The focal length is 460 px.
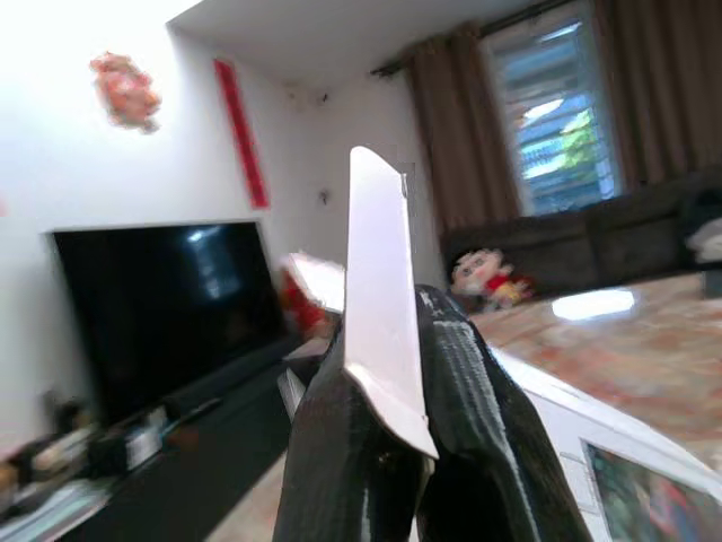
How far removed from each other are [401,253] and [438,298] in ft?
0.034

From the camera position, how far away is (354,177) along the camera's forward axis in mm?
97

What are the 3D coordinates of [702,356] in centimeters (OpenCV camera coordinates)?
(43.2, 11.3, 58.1)

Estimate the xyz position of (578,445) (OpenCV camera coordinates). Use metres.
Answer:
(0.060, 0.050, 0.127)

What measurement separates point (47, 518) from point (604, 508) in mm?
1084

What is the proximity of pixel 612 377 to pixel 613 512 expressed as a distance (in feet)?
1.751

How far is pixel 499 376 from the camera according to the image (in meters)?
0.065

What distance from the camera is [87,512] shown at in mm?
930

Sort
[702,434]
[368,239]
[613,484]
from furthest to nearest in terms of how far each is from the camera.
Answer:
1. [702,434]
2. [613,484]
3. [368,239]

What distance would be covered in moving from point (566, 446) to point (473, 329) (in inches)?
2.92

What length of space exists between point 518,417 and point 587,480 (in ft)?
0.255

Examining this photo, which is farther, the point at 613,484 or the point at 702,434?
the point at 702,434

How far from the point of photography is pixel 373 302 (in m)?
0.071

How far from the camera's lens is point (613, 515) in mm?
116

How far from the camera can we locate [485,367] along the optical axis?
0.066 meters

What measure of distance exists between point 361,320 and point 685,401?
55.3cm

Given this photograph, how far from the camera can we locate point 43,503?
0.899 m

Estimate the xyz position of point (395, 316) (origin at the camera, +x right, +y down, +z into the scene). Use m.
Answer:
(0.005, 0.007, 0.071)

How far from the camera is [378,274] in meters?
0.076

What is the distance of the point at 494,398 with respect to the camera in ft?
0.204

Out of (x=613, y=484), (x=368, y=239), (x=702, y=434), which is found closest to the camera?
(x=368, y=239)
